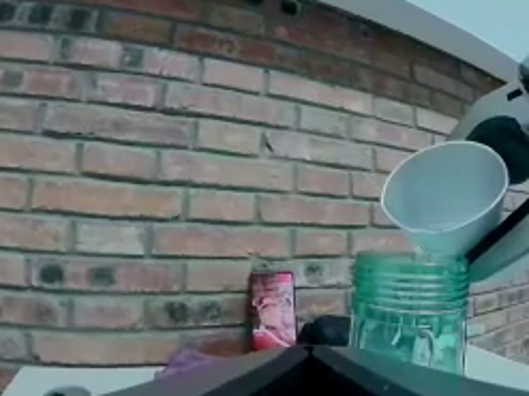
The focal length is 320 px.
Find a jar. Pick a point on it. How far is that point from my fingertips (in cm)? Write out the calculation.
Where the fingertips would meet: at (326, 339), depth: about 11.0 cm
Jar: at (407, 302), depth: about 14.6 cm
Forward = object depth - fingertip depth = 14.6 - 11.0 = 3.6 cm
Right of the fingertips: about 4.2 cm
Down from the fingertips: about 0.1 cm
Distance = sqrt(forward^2 + right^2 + down^2) = sqrt(3.6^2 + 4.2^2 + 0.1^2) = 5.5 cm
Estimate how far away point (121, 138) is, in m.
0.471
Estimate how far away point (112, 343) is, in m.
0.441
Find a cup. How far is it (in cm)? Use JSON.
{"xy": [446, 202], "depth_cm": 20.8}
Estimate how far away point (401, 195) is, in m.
0.211
